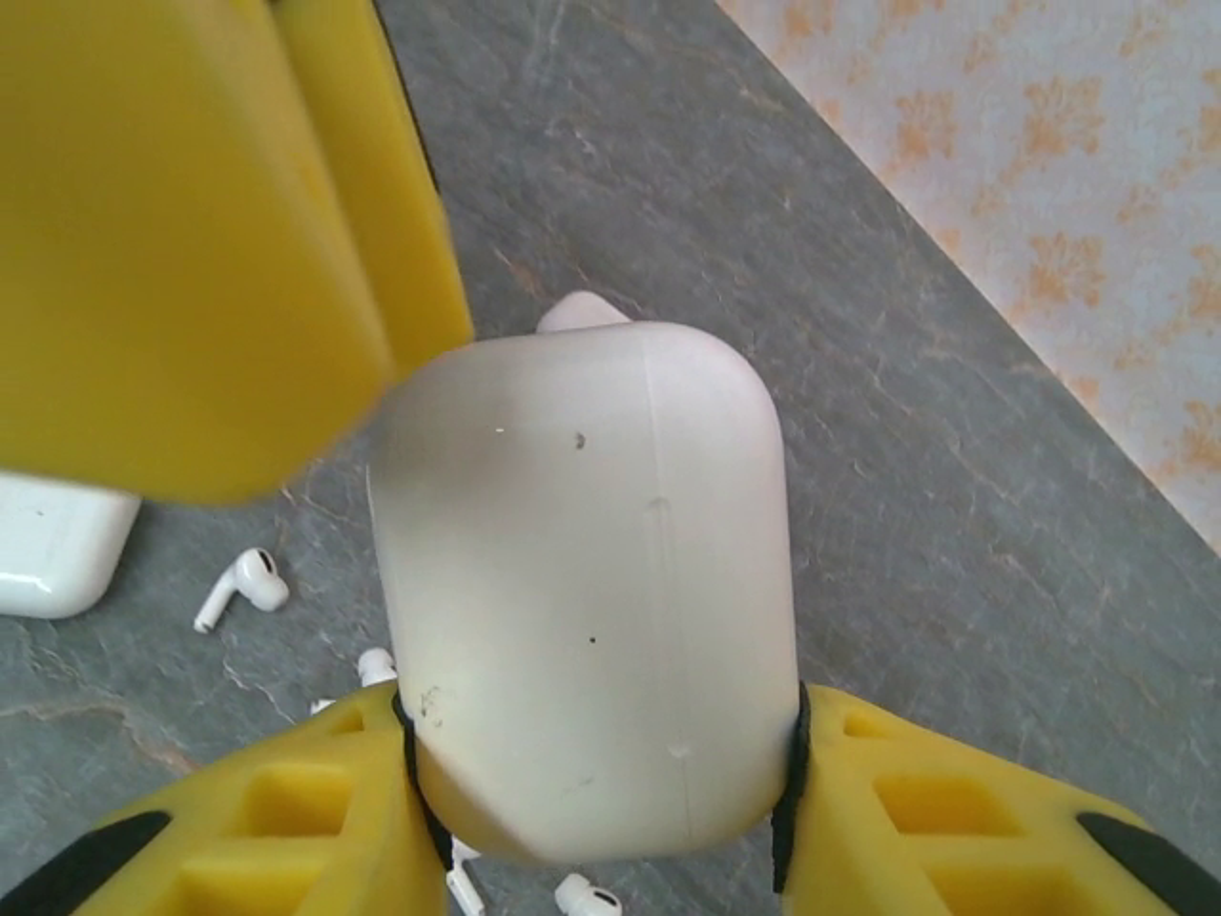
Operator: The small white earbud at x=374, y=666 is staying where it is; to get the white charging case at x=579, y=485 there, must it go farther from the camera or closer to it?
Robot: farther
Operator: To bring the small white earbud to the white charging case at x=579, y=485, is the motion to the right or to the left in the image?
Robot: right
Operator: To place the white charging case at x=579, y=485 at the small white earbud, would a person move it down or up in the picture?
Robot: down
Operator: From what you can see, is the white charging case at x=579, y=485 narrow enough to fit between fingers opened to 0.08 m? True or false?
Robot: true
